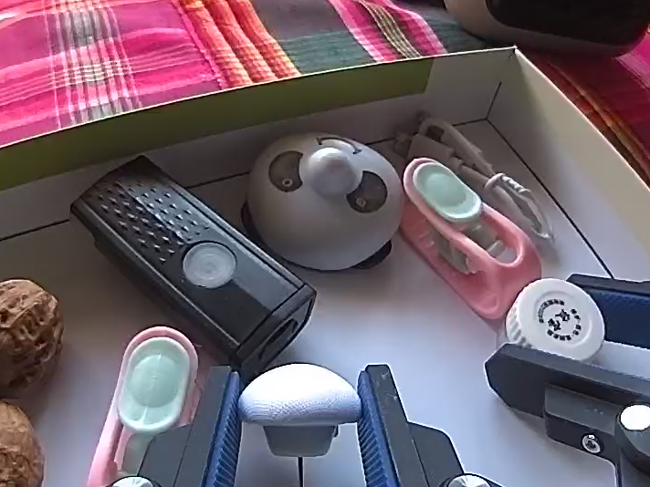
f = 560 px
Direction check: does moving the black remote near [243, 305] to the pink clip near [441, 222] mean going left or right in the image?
right

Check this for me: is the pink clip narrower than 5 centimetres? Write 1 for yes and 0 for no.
1

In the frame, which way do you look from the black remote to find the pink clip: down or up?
up

